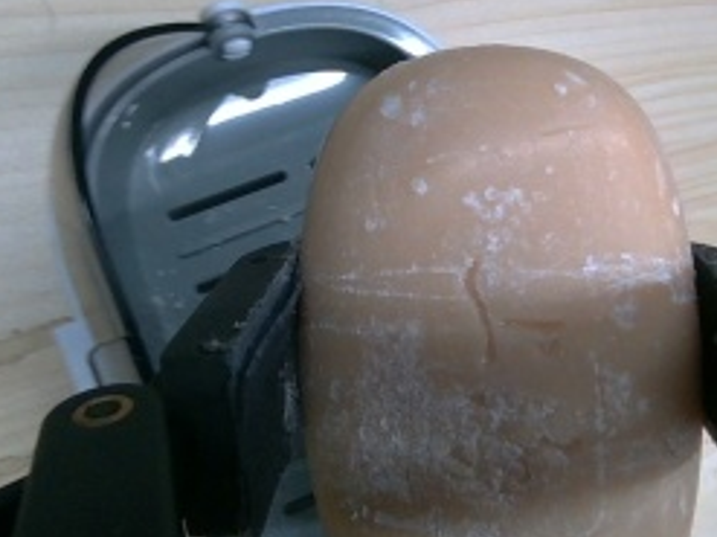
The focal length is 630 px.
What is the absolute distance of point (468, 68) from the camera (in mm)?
87

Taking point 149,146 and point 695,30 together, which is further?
point 695,30

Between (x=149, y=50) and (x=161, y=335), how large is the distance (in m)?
0.069

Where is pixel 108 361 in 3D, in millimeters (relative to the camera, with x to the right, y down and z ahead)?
(-58, 22, 157)

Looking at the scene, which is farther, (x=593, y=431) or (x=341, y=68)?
(x=341, y=68)

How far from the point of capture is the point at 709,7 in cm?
22.9

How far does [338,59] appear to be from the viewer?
6.76 inches

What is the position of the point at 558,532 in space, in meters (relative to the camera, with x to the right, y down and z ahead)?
(0.025, 0.033, 0.077)

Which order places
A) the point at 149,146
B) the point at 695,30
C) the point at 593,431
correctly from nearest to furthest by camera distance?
the point at 593,431 < the point at 149,146 < the point at 695,30

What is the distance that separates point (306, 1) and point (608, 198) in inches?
5.19

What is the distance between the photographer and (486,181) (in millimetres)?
79

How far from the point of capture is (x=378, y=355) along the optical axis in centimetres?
8.0

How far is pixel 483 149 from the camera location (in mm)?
80

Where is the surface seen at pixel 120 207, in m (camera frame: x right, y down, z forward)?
(-0.056, -0.015, 0.158)

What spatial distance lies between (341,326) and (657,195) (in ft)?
0.151

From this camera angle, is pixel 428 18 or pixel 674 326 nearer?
pixel 674 326

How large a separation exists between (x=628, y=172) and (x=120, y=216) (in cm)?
12.1

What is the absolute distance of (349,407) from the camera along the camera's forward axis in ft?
0.270

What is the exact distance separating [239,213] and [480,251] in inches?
3.81

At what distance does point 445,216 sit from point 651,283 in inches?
1.11

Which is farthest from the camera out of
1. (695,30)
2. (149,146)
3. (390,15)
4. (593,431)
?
(695,30)

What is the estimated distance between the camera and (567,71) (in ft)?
0.280

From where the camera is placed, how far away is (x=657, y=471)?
78 mm
